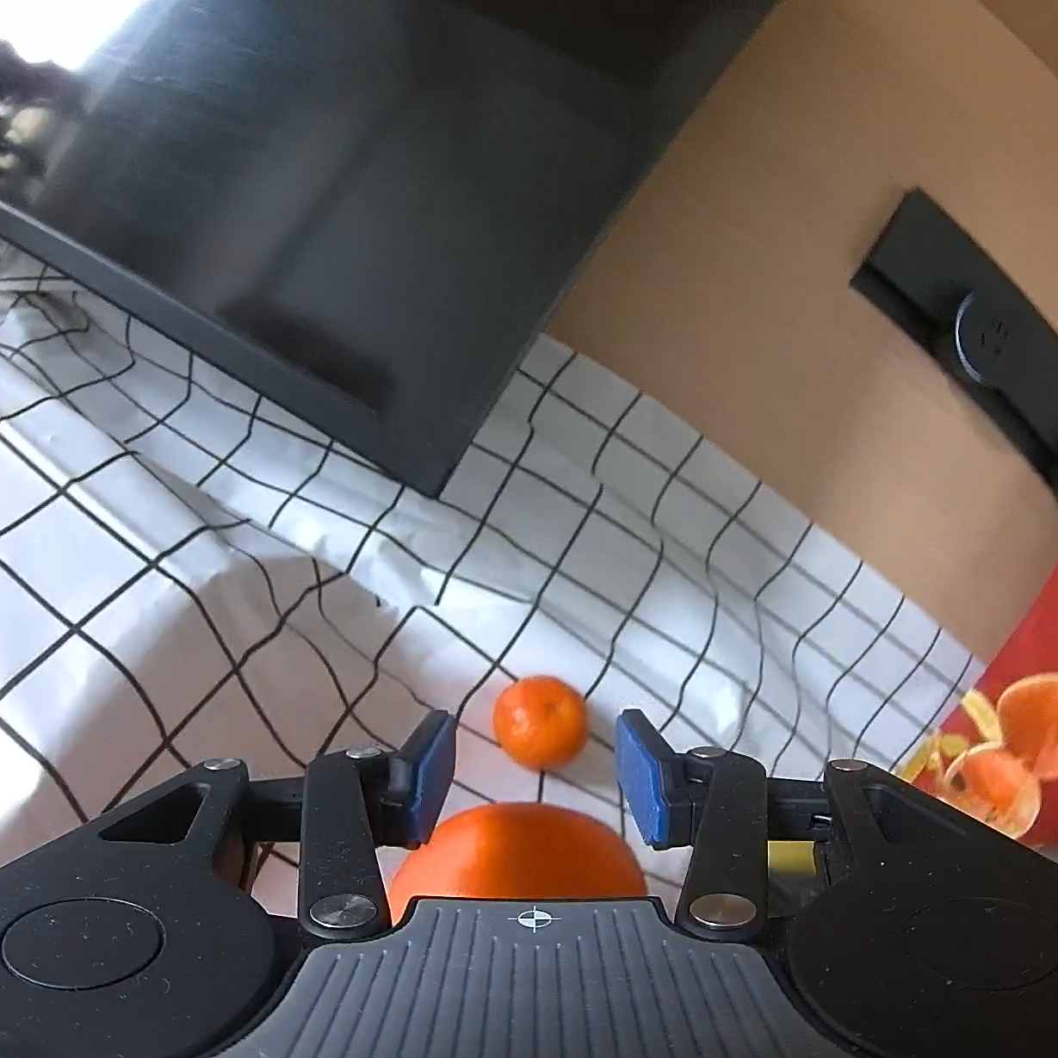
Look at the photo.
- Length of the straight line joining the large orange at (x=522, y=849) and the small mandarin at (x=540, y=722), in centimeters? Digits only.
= 12.6
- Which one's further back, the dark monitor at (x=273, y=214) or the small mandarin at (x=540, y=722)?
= small mandarin
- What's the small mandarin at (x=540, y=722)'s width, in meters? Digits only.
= 0.046
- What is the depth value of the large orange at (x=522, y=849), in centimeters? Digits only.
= 16.0
